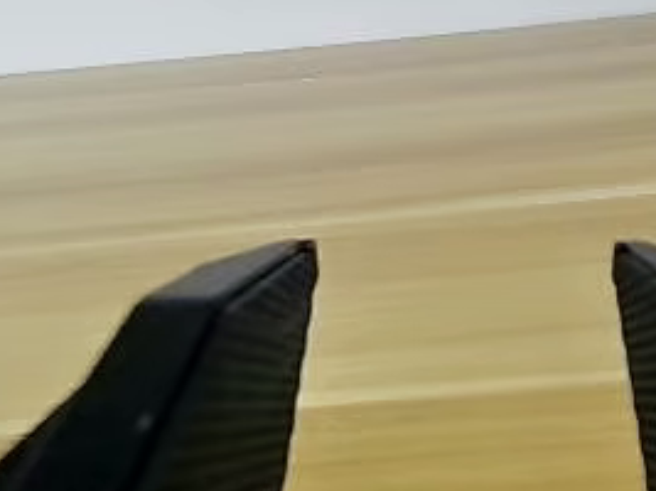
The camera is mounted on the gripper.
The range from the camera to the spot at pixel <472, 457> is 7.2 inches.
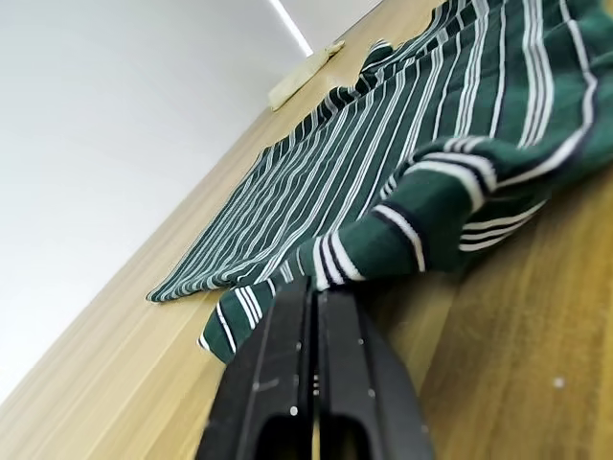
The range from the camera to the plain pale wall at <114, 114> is 22.6 inches.
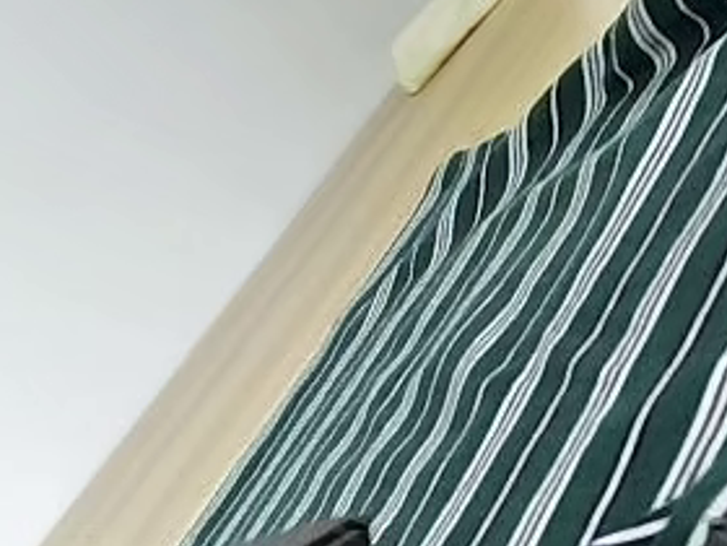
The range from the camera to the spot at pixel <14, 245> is 26.5 inches.
